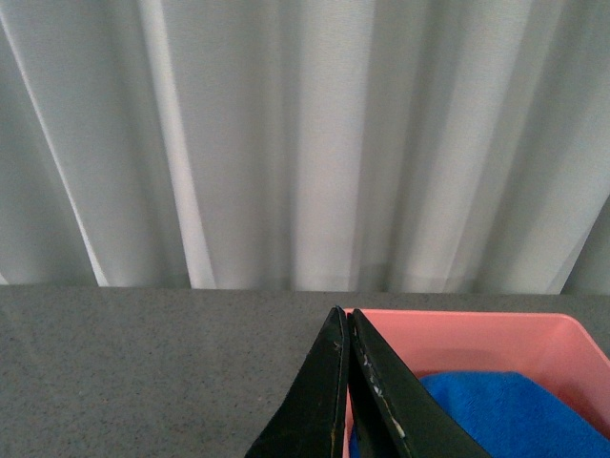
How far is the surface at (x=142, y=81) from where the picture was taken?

about 442 millimetres

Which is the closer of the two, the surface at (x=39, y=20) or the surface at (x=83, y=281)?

the surface at (x=39, y=20)

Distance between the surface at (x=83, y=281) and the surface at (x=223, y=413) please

about 358 millimetres

